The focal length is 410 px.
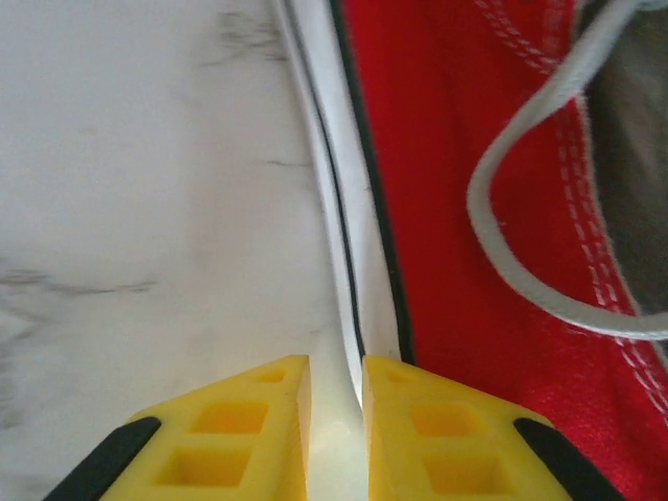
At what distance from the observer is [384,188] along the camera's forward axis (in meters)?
0.099

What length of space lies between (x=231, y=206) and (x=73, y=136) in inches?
1.41

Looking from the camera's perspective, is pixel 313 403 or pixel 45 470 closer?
pixel 45 470

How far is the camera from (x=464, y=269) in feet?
0.313

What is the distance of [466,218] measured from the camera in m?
0.096

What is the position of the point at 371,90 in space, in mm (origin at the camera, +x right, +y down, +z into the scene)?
(10, -39, 101)

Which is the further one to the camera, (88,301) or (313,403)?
(313,403)

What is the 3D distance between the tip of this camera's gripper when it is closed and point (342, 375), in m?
0.014

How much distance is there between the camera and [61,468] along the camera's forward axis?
79 mm

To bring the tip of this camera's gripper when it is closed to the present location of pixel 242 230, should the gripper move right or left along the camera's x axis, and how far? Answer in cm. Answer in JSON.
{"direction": "left", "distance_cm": 2.3}

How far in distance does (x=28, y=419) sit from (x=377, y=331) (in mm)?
73

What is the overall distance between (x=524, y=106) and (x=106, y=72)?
0.307ft

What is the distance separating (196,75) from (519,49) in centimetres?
7.7

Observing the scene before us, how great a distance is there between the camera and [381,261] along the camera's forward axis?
0.098 metres

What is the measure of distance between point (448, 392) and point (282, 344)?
1.73 inches

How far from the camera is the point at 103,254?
0.281 feet

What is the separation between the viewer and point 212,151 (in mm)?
98

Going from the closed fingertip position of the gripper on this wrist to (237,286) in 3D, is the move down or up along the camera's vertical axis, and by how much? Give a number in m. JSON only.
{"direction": "up", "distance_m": 0.021}

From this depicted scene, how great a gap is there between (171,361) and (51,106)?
5.9 centimetres

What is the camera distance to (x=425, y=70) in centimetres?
10.0

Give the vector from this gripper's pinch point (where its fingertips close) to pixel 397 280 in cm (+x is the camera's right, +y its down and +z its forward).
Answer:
(1.4, -2.2, 0.2)

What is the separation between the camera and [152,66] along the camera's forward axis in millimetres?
94

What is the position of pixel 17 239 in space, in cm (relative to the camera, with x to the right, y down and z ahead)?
(-6.2, -0.2, 7.9)

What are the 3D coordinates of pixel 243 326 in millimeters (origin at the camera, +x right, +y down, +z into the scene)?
(-21, 19, 98)
